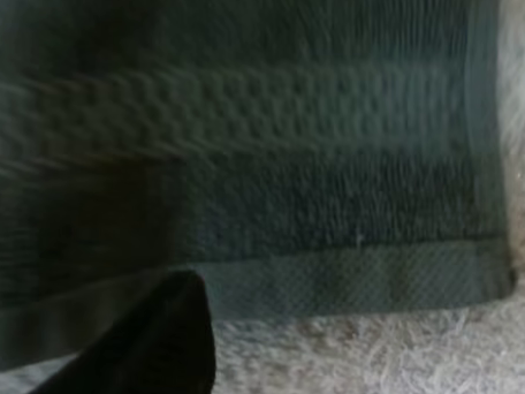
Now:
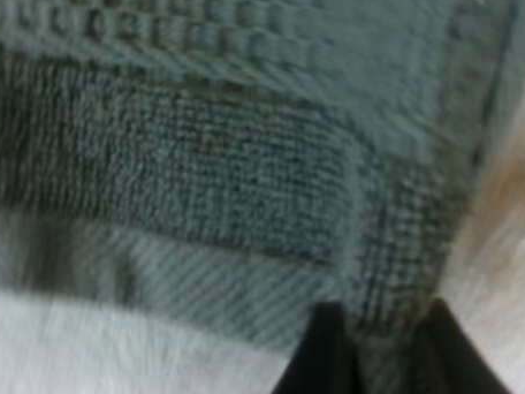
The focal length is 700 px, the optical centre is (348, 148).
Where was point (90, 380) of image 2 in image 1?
out of view
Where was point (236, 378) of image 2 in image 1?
out of view
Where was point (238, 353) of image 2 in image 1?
out of view
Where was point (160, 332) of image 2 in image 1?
out of view
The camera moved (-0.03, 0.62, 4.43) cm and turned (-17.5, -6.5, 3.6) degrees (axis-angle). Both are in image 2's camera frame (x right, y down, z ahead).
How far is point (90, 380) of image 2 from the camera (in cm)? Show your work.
Match in image 1: out of view, so can't triangulate
Estimated depth ≈ 13.4 cm
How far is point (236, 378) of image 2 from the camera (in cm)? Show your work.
Match in image 1: out of view, so can't triangulate
Estimated depth ≈ 12.8 cm
